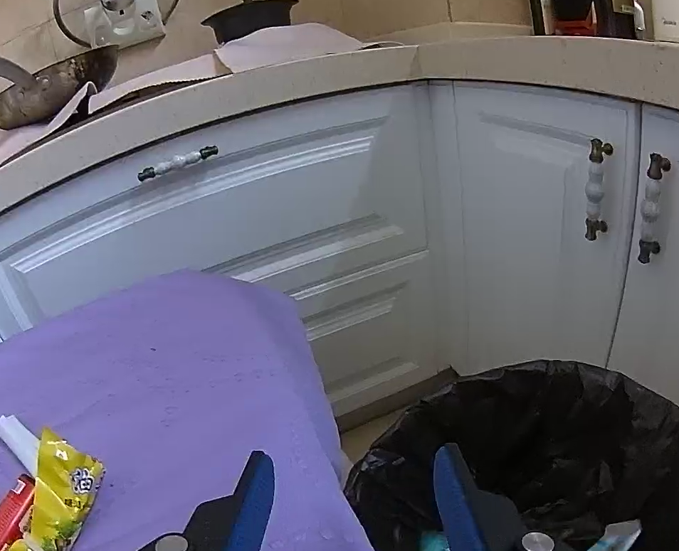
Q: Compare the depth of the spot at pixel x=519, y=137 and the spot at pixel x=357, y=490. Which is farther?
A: The spot at pixel x=519, y=137.
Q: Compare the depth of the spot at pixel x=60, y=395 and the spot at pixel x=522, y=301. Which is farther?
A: The spot at pixel x=522, y=301.
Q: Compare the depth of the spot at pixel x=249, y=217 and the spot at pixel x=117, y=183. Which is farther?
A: The spot at pixel x=249, y=217.
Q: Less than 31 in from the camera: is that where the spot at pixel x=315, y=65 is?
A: Yes.
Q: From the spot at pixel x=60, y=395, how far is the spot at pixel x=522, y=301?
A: 24.1 in.
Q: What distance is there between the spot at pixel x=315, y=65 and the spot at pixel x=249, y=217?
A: 9.9 in.
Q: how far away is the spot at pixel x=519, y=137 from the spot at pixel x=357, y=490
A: 19.3 in.
